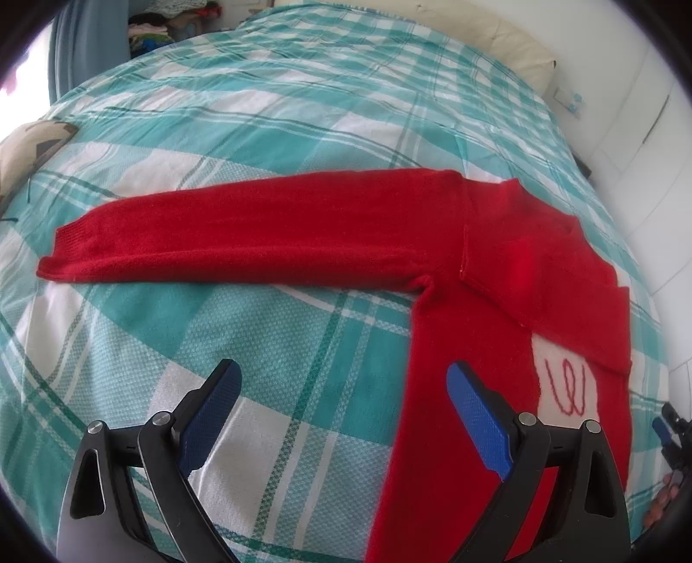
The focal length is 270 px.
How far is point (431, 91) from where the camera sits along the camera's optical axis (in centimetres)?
56.5

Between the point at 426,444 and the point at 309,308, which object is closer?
the point at 426,444

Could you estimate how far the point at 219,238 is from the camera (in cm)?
17.3

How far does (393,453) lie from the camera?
0.123 m

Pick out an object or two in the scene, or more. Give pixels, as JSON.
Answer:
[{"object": "red squiggle", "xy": [568, 385]}]

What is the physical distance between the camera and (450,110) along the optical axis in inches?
18.73

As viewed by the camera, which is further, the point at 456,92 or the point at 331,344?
the point at 456,92

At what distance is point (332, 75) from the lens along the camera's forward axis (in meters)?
0.422

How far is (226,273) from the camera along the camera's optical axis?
0.156 metres

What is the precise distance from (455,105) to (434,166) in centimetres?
44.7

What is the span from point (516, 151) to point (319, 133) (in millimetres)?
439

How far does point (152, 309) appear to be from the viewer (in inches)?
5.32

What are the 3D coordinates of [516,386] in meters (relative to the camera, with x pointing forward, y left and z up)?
(0.153, -0.125, -0.071)

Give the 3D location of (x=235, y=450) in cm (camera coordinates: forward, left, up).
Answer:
(11.1, 5.5, -8.4)

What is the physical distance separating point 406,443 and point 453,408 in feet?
0.121

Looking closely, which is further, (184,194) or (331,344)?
(184,194)

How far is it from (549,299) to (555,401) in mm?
94

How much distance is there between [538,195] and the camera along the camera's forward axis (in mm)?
311
